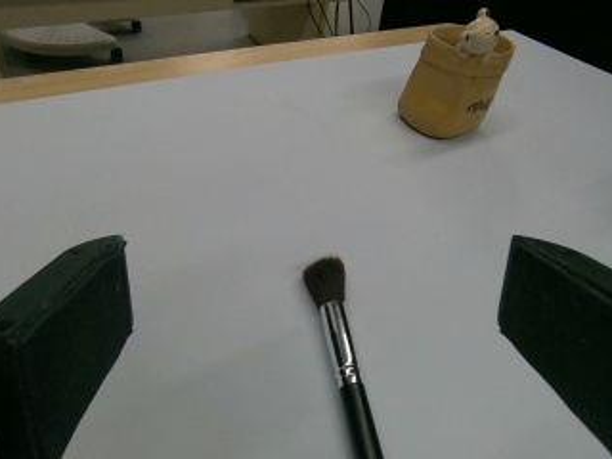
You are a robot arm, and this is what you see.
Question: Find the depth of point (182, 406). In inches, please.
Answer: 7.3 in.

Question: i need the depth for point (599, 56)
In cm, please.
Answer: 87.4 cm.

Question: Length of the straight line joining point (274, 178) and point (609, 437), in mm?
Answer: 266 mm.

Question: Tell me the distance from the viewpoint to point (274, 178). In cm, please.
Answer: 31.7 cm.

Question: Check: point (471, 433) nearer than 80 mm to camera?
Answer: Nope.

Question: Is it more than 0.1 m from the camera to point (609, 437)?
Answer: Nope.

